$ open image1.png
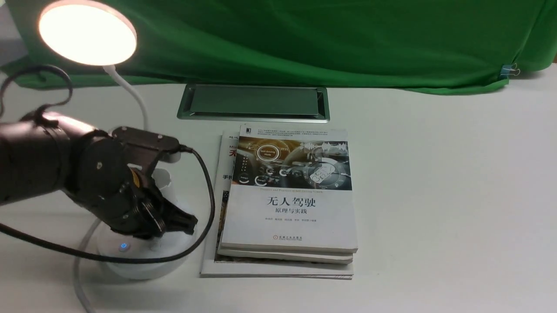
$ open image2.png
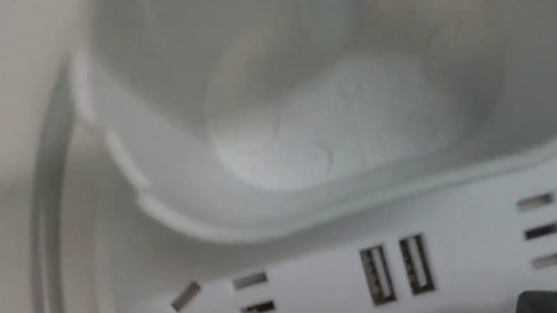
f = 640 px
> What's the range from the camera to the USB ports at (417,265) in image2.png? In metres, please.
0.134 metres
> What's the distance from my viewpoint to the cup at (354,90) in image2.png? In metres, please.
0.135 metres
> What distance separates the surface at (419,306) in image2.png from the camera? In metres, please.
0.135 metres
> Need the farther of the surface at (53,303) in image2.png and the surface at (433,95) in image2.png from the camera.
the surface at (53,303) in image2.png
